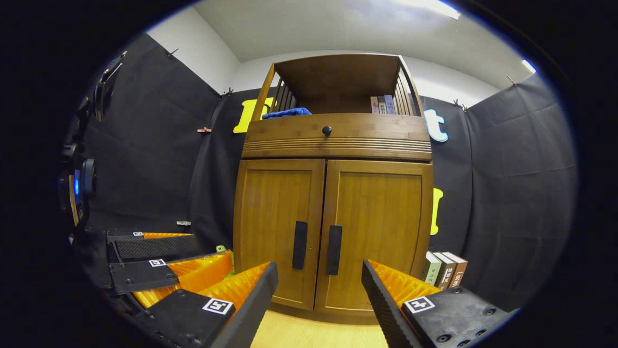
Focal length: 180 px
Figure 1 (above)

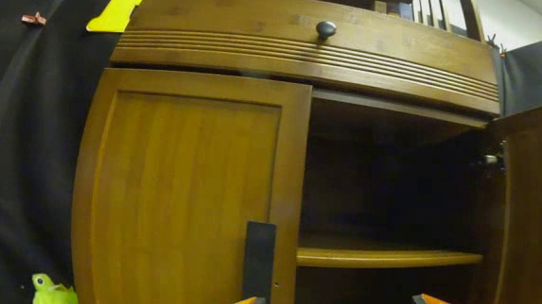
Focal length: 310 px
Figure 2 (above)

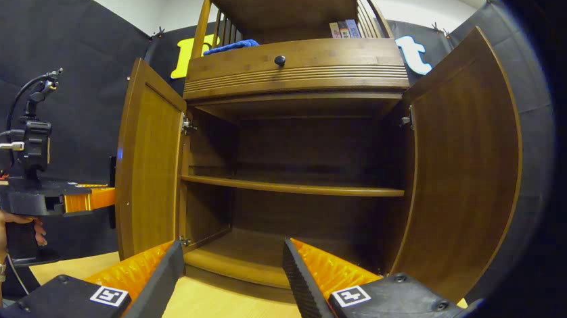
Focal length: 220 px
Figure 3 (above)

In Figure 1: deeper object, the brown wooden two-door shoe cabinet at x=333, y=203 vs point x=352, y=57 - Point x=352, y=57.
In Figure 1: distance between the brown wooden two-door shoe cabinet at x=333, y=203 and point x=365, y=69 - 73 centimeters.
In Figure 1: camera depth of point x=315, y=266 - 39 centimeters.
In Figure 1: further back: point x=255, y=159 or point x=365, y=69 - Point x=365, y=69.
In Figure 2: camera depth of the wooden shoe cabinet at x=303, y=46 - 37 centimeters.
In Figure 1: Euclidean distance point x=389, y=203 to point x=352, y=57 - 71 centimeters.
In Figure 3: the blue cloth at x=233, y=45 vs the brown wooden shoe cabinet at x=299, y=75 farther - The blue cloth.
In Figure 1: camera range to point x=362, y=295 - 33 centimeters.
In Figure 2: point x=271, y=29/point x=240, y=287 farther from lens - Point x=271, y=29.
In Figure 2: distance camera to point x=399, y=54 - 37 centimeters.
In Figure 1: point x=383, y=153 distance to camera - 41 centimeters.
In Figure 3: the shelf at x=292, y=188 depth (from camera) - 46 centimeters.
